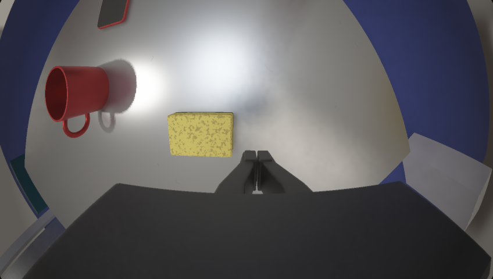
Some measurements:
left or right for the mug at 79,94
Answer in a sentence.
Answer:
To line up with the mug at 79,94, the gripper must shift left.
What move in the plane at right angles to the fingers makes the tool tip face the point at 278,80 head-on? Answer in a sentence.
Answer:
Relative to where the gripper currently aims, the point at 278,80 lies 4.1 centimetres right and 7.2 centimetres up.
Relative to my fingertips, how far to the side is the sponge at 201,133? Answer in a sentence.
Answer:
I need to move sideways to line up with the sponge at 201,133, and the move is 6.7 centimetres left.
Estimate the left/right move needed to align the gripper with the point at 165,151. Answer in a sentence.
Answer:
Measured sideways from the fingers, the position of the point at 165,151 is 14.0 centimetres left.
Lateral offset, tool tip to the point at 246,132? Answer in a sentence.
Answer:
Seen from the wrist camera, the point at 246,132 is offset from the fingertips by 0.5 centimetres left.
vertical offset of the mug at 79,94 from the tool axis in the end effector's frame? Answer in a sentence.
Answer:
Measured in the wrist cam image, the mug at 79,94's vertical distance from the end effector's aim line is 7.3 centimetres up.
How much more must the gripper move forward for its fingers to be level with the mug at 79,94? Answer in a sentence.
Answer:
To be level with the mug at 79,94, the gripper must still advance 6.0 centimetres.
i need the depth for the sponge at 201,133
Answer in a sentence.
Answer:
The sponge at 201,133 sits 23.1 centimetres from the camera.
